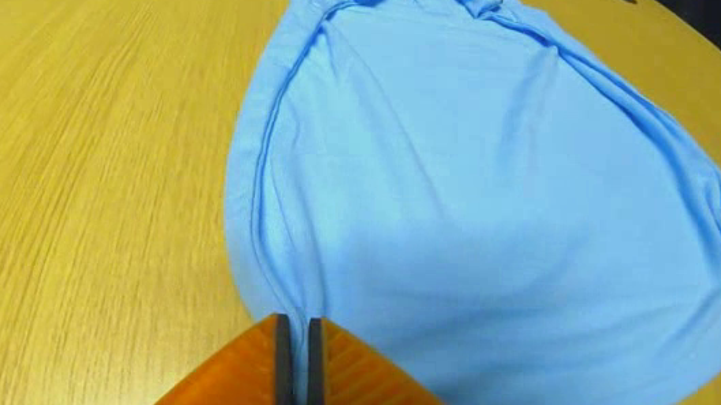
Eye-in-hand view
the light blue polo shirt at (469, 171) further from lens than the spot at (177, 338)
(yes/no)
Yes
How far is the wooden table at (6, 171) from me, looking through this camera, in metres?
Its depth is about 0.169 m.
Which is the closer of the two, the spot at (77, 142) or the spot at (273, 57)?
The spot at (77, 142), I think.
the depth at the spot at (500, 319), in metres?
The camera is 0.170 m from the spot at (500, 319).
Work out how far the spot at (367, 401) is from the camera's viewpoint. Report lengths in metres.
I'd estimate 0.101 m.
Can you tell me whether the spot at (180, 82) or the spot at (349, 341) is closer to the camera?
The spot at (349, 341) is nearer the lens.
